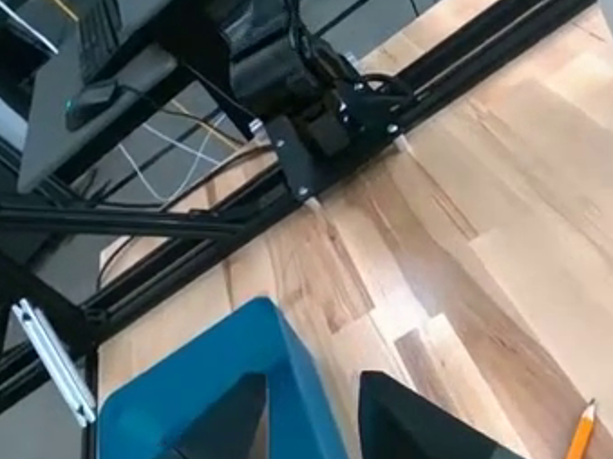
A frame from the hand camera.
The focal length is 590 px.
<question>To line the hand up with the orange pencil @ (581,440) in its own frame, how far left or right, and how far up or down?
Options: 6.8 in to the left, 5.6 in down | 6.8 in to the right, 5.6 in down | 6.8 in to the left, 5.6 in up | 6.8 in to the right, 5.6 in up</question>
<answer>6.8 in to the right, 5.6 in down</answer>
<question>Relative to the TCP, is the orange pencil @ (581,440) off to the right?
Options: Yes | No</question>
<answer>Yes</answer>
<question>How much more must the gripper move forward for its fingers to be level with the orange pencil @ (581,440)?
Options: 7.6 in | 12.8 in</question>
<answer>7.6 in</answer>
